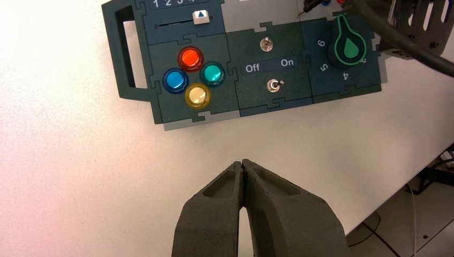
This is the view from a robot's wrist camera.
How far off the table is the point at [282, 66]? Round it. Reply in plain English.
It's 9 cm up.

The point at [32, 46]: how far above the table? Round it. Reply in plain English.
Its height is 0 cm.

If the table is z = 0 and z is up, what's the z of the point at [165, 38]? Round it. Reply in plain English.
Its height is 9 cm.

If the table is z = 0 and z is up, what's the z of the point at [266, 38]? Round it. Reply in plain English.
Its height is 9 cm.

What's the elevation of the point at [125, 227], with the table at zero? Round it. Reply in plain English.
Its height is 0 cm.

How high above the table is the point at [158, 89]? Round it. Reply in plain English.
Its height is 9 cm.

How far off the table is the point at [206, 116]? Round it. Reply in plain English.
It's 9 cm up.

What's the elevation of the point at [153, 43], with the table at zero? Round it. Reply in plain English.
Its height is 9 cm.

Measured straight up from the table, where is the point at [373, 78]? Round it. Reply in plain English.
It's 9 cm up.

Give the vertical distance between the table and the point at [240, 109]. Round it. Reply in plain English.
Its height is 9 cm.

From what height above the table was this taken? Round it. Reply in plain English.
It's 39 cm up.

